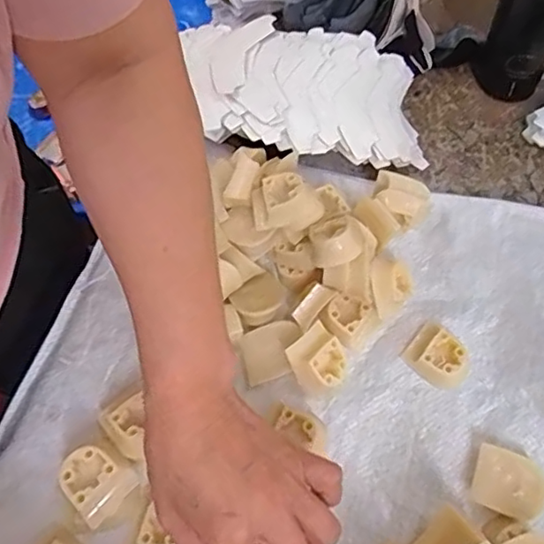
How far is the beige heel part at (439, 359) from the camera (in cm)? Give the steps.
Edges: (414, 336), (464, 377)
Real size ≈ 4.8 cm
Size in pixels = √((464 − 414)² + (377 − 336)²) = 65 px
Focal length ≈ 590 px
Depth = focal length × real size ÷ size in pixels = 590 × 4.8 ÷ 65 = 43.6 cm
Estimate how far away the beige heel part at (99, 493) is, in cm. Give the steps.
Edges: (128, 462), (81, 523)
Real size ≈ 4.8 cm
Size in pixels = √((128 − 81)² + (523 − 462)²) = 77 px
Depth = focal length × real size ÷ size in pixels = 590 × 4.8 ÷ 77 = 36.8 cm
